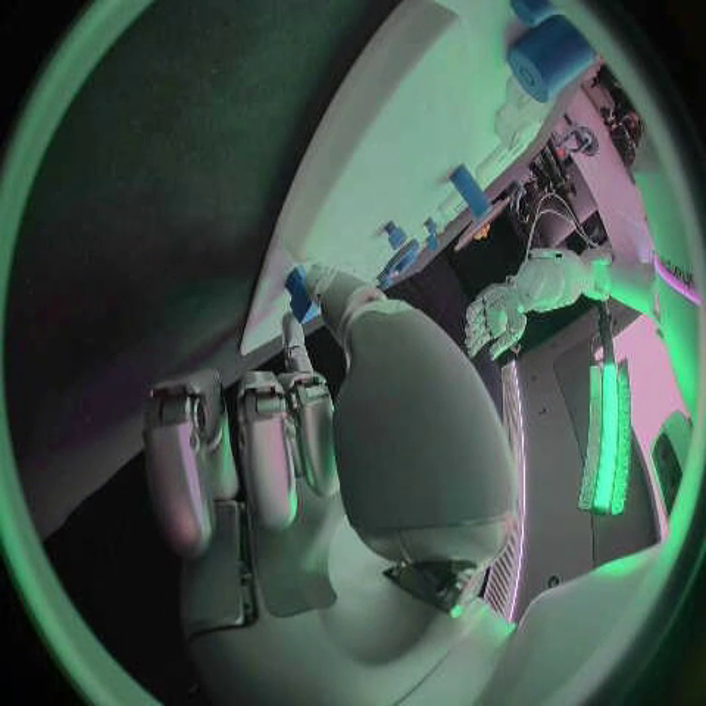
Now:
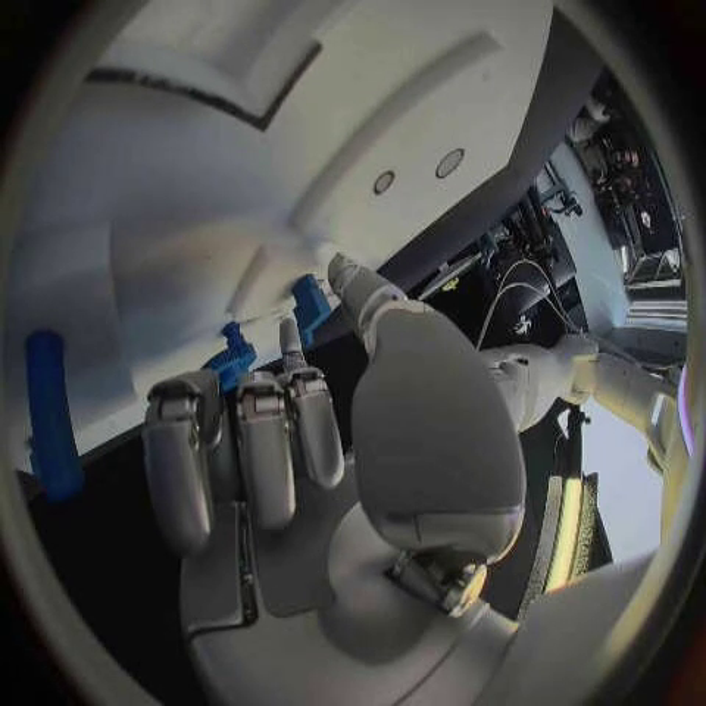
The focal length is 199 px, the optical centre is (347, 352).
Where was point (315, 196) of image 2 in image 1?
[484, 165]
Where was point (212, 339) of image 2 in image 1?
[417, 229]
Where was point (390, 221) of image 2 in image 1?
[490, 175]
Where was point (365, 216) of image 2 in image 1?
[487, 173]
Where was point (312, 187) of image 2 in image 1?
[484, 162]
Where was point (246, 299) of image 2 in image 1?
[450, 203]
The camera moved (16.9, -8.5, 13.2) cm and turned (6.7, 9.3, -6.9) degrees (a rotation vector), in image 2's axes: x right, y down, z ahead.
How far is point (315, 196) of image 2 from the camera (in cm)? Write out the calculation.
Match in image 1: (484, 165)
Lens distortion: too large to triangulate
Depth by eye ≈ 7.7 cm
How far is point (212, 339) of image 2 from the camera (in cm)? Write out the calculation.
Match in image 1: (417, 229)
Lens distortion: too large to triangulate
Depth by eye ≈ 13.0 cm
